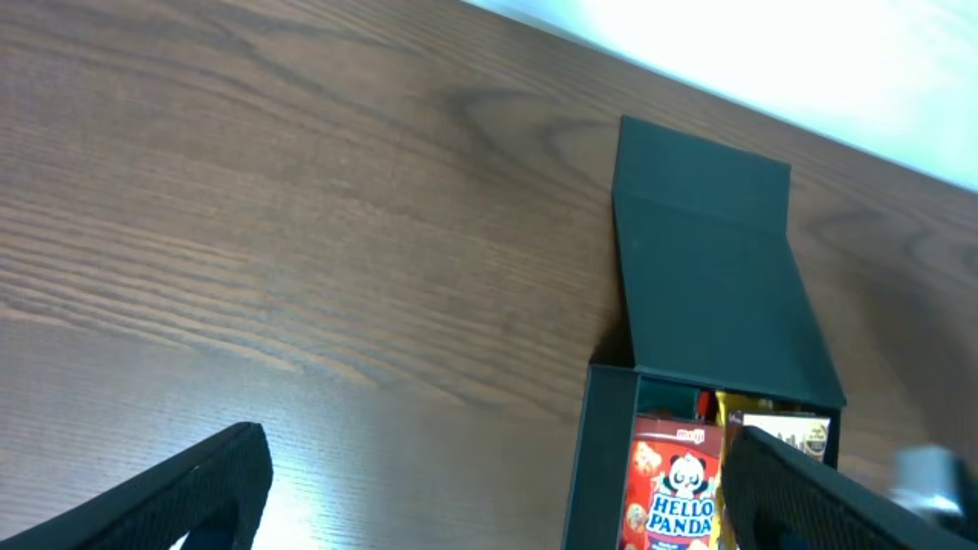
> To make the centring error on the red snack packet @ (674, 466) worse, should the camera be rotated left or right? Answer in JSON.
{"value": "left"}
> If the lid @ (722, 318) were pushed sideways toward the image's middle, would it go left or right? Answer in JSON.
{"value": "left"}
> Zoomed in at the top of this image and scrolling down, which of the red snack packet @ (674, 466) or the lid comes into view first? Answer in JSON.
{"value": "the lid"}
> Which direction in the picture, right or left, would the lid travel if it were pushed directly away from the gripper? Answer in JSON.
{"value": "right"}
> If the gripper was sweeping rightward in the camera view to line up with the red snack packet @ (674, 466) and stopped now, which describes its error, overshot or stopped short? Answer in JSON.
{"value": "stopped short"}
